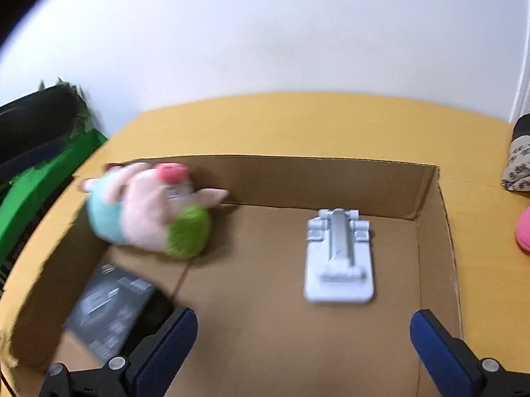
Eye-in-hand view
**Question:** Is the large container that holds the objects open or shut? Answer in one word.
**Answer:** Open

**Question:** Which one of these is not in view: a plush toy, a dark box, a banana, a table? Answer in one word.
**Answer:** Banana

**Question:** the grey folding stand at 338,261 broader than 3.3 cm
**Answer:** Yes

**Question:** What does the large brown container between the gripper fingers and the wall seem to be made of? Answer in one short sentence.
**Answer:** It seems to be made of cardboard.

